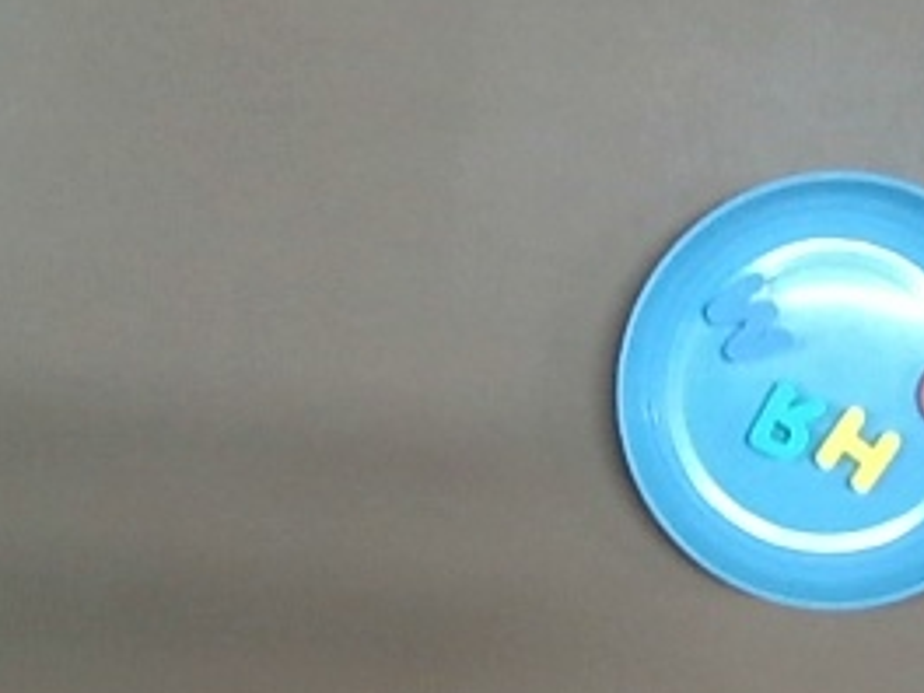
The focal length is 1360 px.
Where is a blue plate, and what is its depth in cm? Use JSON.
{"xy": [922, 267], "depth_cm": 62.5}
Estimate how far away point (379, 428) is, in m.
0.637
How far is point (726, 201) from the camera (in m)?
0.627
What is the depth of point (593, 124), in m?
0.623
